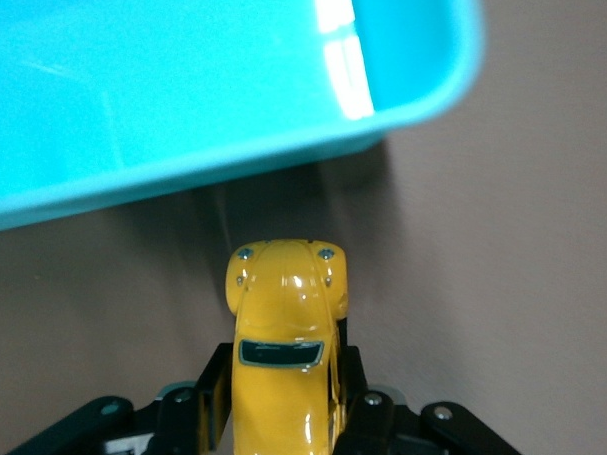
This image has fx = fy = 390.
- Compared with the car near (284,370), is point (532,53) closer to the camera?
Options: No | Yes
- No
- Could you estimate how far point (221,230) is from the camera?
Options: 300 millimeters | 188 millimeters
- 188 millimeters
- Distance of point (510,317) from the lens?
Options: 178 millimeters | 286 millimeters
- 178 millimeters
